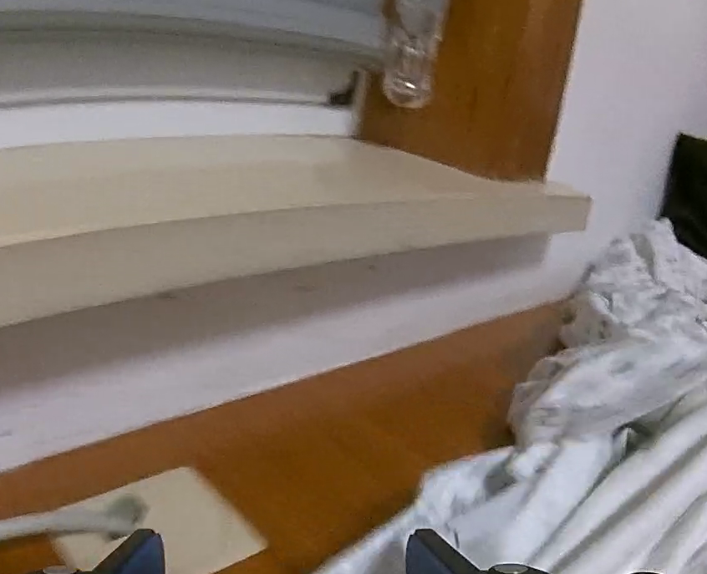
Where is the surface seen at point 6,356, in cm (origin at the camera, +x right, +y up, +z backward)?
(-12.9, -2.3, -20.5)

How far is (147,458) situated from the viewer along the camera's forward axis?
24.8 cm

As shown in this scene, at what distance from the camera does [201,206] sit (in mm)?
211

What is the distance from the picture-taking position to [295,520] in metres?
0.235

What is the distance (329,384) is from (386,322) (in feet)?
0.194

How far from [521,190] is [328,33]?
149 mm

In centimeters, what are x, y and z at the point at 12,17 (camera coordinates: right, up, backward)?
(-14.0, 12.2, -22.0)

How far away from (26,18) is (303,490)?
0.786ft

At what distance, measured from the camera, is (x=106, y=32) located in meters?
0.265

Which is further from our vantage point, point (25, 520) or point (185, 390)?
point (185, 390)

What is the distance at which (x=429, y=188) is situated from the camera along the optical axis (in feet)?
1.040

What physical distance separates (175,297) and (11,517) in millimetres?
114

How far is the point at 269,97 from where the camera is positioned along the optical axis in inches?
14.58

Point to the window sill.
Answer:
(188,211)

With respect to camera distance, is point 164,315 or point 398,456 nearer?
point 164,315

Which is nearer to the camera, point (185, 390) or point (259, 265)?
point (259, 265)

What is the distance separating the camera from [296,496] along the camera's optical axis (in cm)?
24.8

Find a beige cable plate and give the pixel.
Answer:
(172, 526)

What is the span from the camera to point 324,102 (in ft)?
1.329

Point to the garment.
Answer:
[591, 513]
